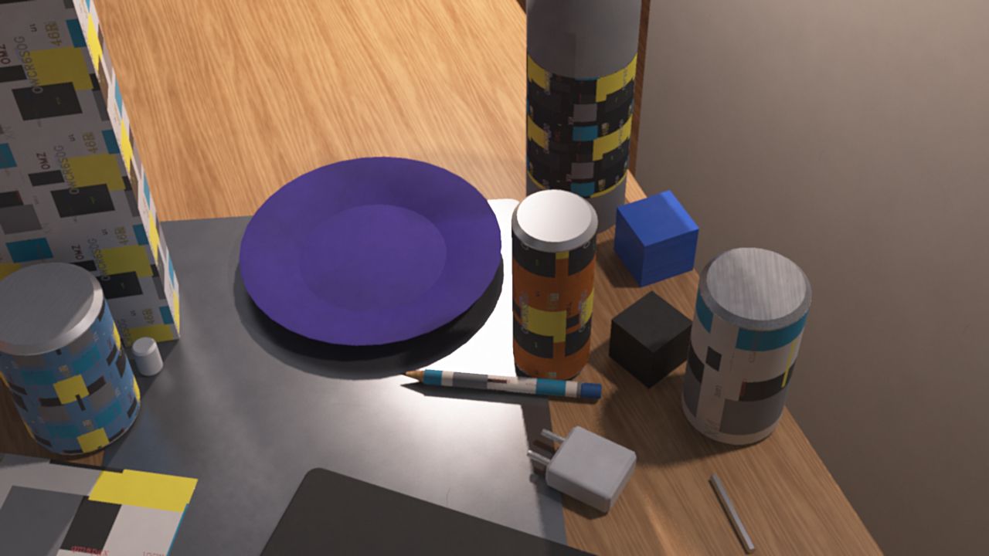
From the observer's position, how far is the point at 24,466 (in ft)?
2.634

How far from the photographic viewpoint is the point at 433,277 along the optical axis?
2.965 ft

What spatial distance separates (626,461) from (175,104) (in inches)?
20.36

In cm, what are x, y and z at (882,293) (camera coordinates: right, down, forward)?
(35.7, 1.4, 114.9)

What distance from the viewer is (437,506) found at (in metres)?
0.763

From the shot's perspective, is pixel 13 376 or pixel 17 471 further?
pixel 17 471

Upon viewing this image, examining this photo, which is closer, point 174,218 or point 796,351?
point 796,351

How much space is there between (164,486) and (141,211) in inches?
6.90

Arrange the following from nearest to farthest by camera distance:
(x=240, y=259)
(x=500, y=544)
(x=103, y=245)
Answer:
(x=500, y=544) → (x=103, y=245) → (x=240, y=259)

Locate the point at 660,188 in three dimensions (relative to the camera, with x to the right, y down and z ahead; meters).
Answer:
(0.213, -0.114, 1.601)

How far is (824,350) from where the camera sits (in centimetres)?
129.1

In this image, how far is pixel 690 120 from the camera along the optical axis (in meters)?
1.455

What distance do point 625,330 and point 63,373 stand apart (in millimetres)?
353

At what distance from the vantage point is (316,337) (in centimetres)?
85.1

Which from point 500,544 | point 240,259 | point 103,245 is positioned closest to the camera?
point 500,544

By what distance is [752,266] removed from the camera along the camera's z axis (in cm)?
74.7

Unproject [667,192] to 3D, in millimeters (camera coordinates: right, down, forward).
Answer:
(126, -62, 906)

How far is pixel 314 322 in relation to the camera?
86.5 cm

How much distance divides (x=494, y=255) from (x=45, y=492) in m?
0.341

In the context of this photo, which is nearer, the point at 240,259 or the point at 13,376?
the point at 13,376

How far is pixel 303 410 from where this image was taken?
2.722ft

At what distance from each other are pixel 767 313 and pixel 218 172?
47.7 centimetres
